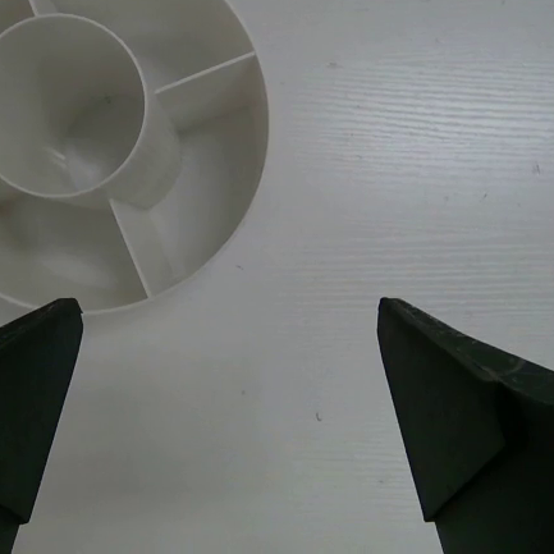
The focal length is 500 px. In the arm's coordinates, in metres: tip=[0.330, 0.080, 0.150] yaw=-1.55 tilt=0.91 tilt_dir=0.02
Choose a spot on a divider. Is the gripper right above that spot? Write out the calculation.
Divider: pixel (214, 92)
Spot straight below the gripper: (235, 288)
Gap right in the image ≈ -0.007 m
Gap up in the image ≈ 0.088 m
Image right, in the arm's axes = (cos(yaw), sin(yaw)) = (cos(-1.55), sin(-1.55)) = (0.021, -1.000)
Image up, in the arm's axes = (-sin(yaw), cos(yaw)) = (1.000, 0.021)
Move = gap right × image right + gap up × image up = -0.007 × (0.021, -1.000) + 0.088 × (1.000, 0.021) = (0.088, 0.009) m
New position = tip + move = (0.330, 0.080) + (0.088, 0.009) = (0.418, 0.089) m
Distance to move = √(0.088² + 0.009²) = 0.088 m
Lined up (within 0.02 m)? 0.088 ≥ 0.02, so no
